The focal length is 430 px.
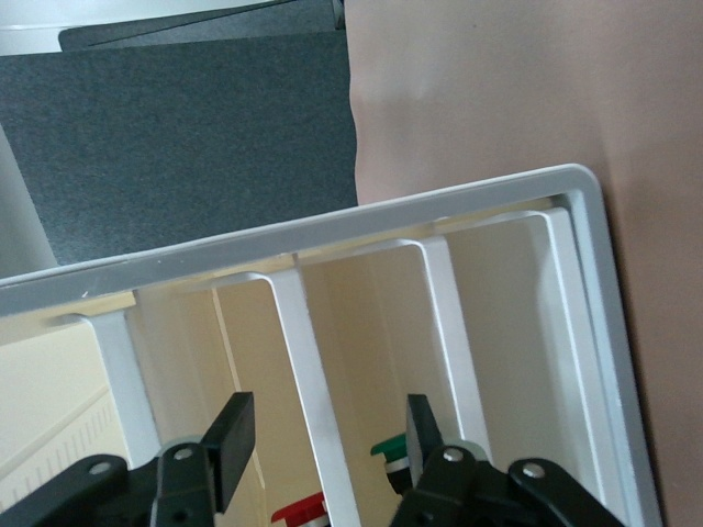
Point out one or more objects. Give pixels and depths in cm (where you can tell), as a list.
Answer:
- drawers (374,329)
- cabinet (331,226): 16.8 cm
- green cap (386,447): 25.8 cm

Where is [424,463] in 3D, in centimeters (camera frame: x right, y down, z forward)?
(1.9, 5.4, 11.8)

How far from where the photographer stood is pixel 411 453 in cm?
14.3

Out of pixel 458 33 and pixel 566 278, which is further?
pixel 458 33

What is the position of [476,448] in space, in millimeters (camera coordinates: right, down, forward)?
(52, 77, 180)

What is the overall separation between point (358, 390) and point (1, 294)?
7.18 inches

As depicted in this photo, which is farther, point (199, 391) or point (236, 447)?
point (199, 391)

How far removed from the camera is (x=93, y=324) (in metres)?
0.155

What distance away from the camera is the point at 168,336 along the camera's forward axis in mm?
200

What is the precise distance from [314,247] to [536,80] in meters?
0.165

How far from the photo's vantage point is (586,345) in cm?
20.8

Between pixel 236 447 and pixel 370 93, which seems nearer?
pixel 236 447

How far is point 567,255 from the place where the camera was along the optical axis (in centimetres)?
20.5

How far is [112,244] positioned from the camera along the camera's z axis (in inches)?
96.02

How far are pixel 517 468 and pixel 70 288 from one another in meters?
0.153

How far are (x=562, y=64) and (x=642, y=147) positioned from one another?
0.207 ft

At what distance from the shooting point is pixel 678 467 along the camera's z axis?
0.653ft

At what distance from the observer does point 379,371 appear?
0.258m
